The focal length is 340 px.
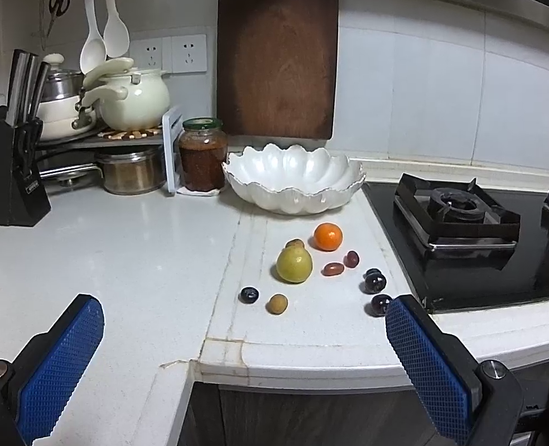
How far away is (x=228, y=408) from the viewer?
39.6 centimetres

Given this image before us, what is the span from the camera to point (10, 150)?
464 mm

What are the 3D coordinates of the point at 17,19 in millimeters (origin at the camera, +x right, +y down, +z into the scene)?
(-621, -491, 550)

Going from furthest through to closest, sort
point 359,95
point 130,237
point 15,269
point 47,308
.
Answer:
point 359,95, point 130,237, point 15,269, point 47,308

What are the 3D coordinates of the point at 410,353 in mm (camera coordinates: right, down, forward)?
(43, 41, 96)

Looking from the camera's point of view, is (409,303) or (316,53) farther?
(316,53)

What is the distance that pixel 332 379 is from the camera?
334 mm

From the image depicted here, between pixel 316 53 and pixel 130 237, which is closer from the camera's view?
pixel 130 237

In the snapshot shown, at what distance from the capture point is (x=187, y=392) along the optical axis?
0.997 ft

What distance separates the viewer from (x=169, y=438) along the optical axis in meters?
0.245

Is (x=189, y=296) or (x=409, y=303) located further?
(x=189, y=296)

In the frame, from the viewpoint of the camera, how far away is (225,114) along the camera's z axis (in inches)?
29.90

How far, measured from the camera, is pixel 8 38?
548 mm

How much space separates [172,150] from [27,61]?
336mm

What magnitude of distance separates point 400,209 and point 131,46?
2.362 ft

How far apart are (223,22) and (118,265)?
55.9 cm

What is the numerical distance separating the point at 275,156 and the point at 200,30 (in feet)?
1.145

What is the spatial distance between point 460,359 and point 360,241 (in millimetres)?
488

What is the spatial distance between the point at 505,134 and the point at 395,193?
438 millimetres

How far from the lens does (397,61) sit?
2.344 feet

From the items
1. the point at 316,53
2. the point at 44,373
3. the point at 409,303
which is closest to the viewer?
the point at 44,373

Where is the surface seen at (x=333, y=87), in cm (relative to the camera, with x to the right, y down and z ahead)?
(13.8, -30.0, 72.1)

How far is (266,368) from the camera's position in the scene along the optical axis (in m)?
0.329
